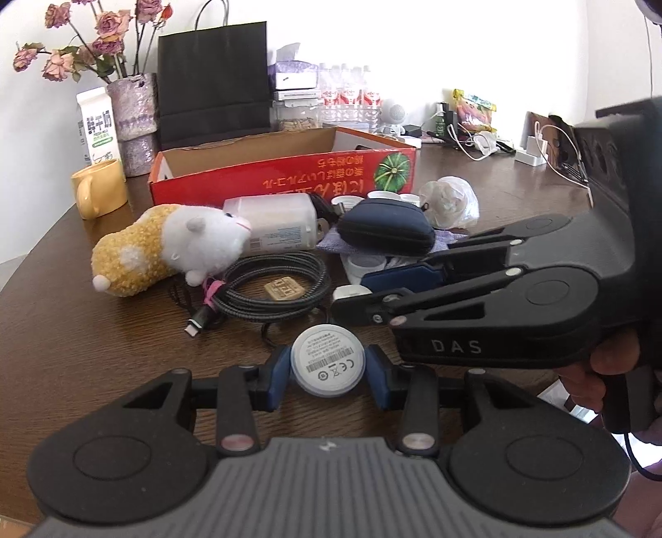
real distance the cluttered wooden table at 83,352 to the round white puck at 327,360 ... 7.2 inches
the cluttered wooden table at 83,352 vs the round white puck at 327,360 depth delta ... 0.9 inches
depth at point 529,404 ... 2.7 inches
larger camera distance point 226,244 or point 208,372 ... point 226,244
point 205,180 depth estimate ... 10.9 inches
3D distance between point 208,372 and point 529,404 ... 6.4 inches
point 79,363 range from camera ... 6.3 inches
